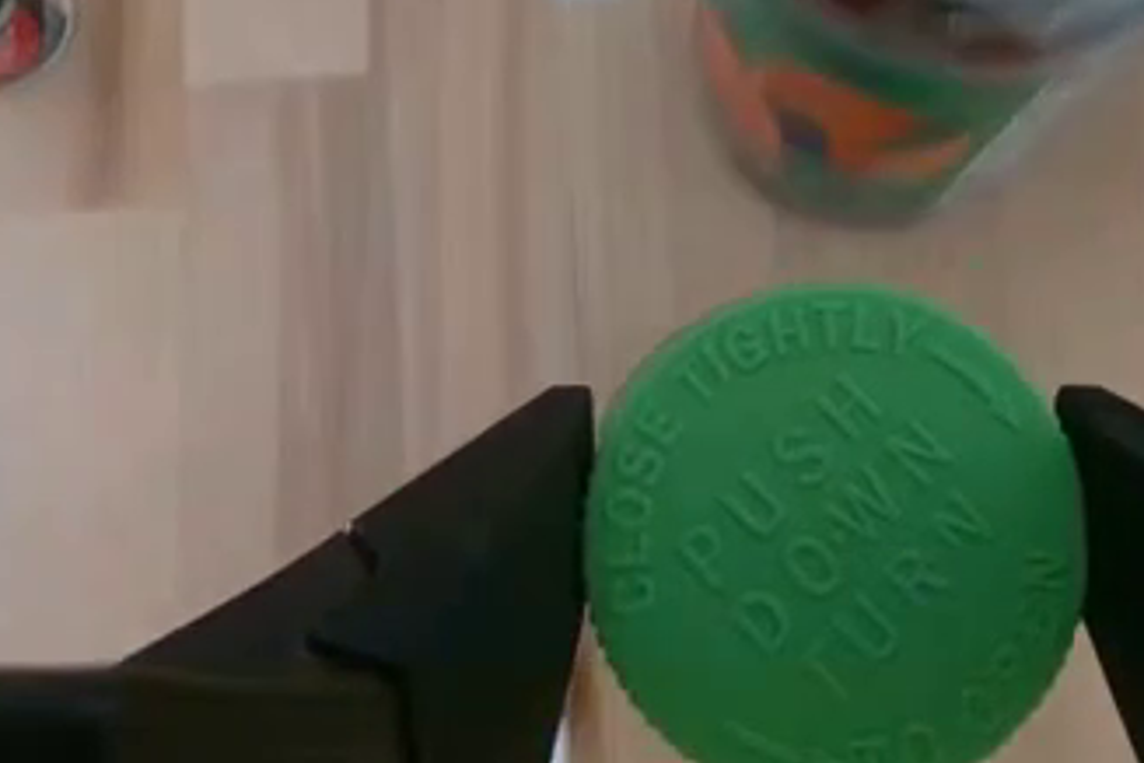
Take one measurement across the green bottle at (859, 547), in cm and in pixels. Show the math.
True span ≈ 4.1 cm
Opposite edges: (585, 547), (1082, 547)
Span in pixels = 1082 − 585 = 497 px
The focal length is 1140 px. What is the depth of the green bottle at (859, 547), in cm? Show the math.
Distance from the camera = focal length × true span / span in pixels = 1140 × 4.1 / 497 = 9.4 cm
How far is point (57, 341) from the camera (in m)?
0.238
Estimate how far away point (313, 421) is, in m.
0.237
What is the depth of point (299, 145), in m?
0.250
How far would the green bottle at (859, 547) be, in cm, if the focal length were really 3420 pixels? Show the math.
Distance from the camera = focal length × true span / span in pixels = 3420 × 4.1 / 497 = 28.2 cm
